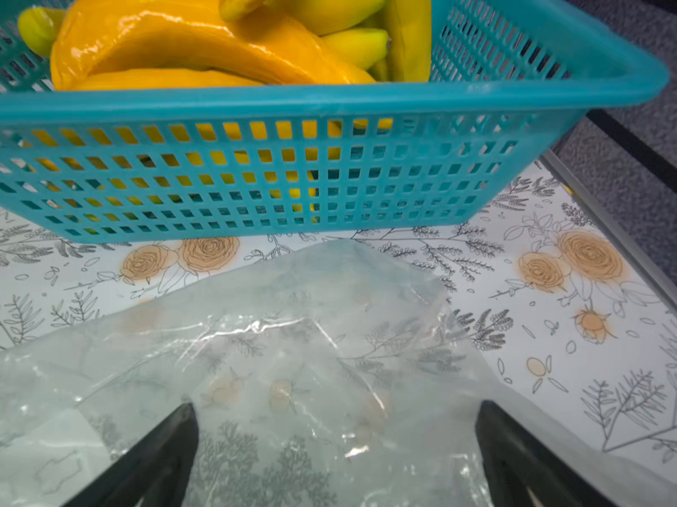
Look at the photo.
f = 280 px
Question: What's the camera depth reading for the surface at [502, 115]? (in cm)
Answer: About 12.0 cm

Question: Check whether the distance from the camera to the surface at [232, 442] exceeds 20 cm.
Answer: Nope

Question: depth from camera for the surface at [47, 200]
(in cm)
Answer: About 14.7 cm

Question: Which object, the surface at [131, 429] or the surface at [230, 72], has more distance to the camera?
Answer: The surface at [230, 72]

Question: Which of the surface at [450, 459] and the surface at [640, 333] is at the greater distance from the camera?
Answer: The surface at [640, 333]

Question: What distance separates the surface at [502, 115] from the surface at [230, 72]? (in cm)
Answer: About 15.4 cm

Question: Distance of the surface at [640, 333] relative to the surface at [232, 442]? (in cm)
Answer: About 22.5 cm

